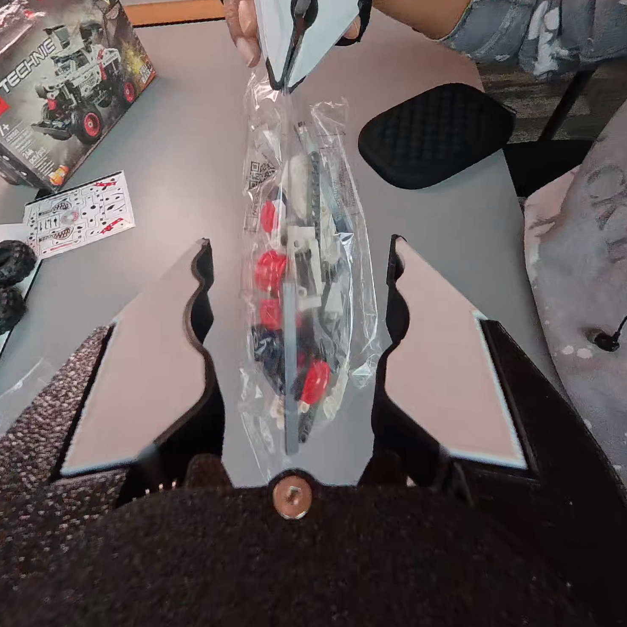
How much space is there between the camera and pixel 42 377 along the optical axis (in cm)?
34.7

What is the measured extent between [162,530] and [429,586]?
0.036 meters

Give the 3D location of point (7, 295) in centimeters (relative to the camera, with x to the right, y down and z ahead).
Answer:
(-32.1, -2.2, 35.4)

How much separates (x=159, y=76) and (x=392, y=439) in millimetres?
665

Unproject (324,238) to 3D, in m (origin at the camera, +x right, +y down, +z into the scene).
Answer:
(0.004, -0.030, 0.130)

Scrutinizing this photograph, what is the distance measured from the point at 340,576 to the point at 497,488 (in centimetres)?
3.0

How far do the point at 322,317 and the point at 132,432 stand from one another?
0.077 metres

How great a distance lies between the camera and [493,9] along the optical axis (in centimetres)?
29.3

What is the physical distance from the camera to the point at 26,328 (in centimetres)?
37.0

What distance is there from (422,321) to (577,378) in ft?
0.862

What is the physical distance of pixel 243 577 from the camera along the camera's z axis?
48 millimetres

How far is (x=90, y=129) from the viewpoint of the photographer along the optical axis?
44.5 centimetres

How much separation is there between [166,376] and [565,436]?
0.265ft

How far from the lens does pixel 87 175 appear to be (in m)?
0.448

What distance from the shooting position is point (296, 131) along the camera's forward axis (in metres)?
0.153

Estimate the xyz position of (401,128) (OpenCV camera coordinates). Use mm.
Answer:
(111, -235, 406)

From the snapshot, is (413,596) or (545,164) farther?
(545,164)

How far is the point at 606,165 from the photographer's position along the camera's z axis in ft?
0.869

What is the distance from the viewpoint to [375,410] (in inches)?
3.43
